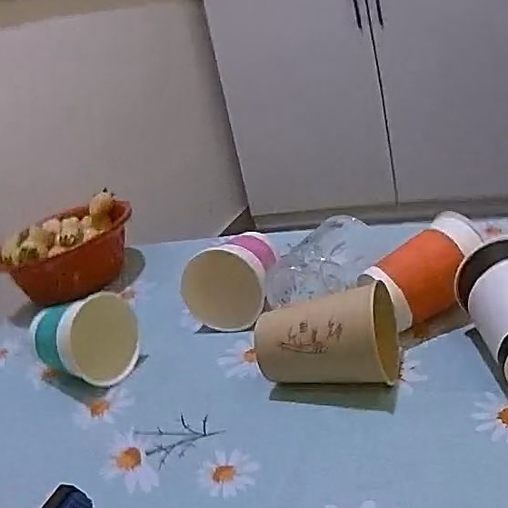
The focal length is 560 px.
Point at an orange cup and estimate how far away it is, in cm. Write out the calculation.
Pixel: (414, 273)
Opposite edges: (409, 237), (457, 304)
Span in pixels = sqrt((457 - 409)^2 + (304 - 237)^2) = 82 px
Actual span: about 6.3 cm
Distance = focal length * actual span / span in pixels = 560 * 6.3 / 82 = 43.0 cm
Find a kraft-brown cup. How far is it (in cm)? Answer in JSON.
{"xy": [332, 340], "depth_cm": 35.6}
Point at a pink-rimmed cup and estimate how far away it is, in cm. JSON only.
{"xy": [226, 280], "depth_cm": 46.8}
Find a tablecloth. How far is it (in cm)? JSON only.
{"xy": [377, 461], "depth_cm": 32.4}
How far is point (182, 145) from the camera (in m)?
1.524
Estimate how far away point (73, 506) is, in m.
0.101
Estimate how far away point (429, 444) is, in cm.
32.6
